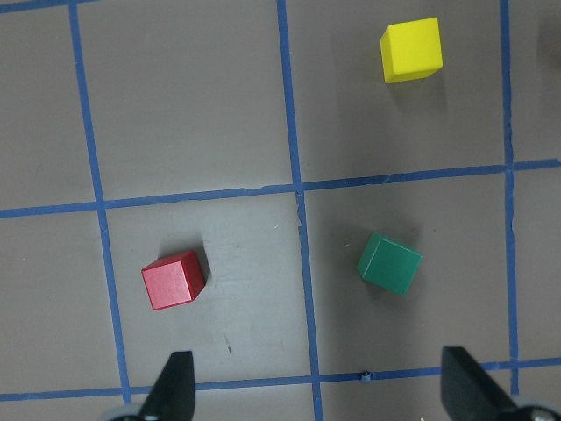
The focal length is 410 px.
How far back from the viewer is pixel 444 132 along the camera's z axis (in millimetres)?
464

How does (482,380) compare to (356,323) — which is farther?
(356,323)

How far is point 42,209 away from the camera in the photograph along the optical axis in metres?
0.494

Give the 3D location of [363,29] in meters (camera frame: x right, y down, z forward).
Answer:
(0.089, -0.202, 0.454)

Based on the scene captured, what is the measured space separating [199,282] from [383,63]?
32.8cm

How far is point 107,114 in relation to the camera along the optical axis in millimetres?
478

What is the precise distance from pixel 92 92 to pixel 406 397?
0.529 meters

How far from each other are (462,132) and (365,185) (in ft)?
0.409

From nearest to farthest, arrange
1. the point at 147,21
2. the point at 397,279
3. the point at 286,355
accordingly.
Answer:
1. the point at 397,279
2. the point at 147,21
3. the point at 286,355

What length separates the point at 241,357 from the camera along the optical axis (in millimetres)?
506

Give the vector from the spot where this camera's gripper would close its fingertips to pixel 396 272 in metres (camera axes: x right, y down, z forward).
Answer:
(0.108, 0.009, 0.274)

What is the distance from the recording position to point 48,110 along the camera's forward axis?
480 mm

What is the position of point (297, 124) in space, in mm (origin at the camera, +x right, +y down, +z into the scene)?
(15, -98, 470)

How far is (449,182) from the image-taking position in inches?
18.50

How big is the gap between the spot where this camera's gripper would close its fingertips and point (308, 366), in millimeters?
369

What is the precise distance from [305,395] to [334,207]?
0.784ft

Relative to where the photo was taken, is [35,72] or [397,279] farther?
[35,72]

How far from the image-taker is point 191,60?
1.530 ft

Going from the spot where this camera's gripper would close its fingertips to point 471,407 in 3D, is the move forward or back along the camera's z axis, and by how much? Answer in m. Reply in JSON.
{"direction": "back", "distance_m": 0.039}

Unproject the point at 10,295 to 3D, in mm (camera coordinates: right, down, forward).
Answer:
(-345, 108, 508)

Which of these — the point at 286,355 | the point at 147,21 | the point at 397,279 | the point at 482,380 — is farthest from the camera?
the point at 286,355

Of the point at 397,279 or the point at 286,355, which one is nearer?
the point at 397,279

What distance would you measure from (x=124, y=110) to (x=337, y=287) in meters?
0.328

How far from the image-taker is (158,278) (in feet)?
1.470

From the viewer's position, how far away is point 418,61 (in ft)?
1.348

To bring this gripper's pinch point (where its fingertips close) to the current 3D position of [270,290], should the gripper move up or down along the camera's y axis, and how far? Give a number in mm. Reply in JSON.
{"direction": "down", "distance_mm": 40}

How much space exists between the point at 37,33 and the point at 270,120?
290 mm
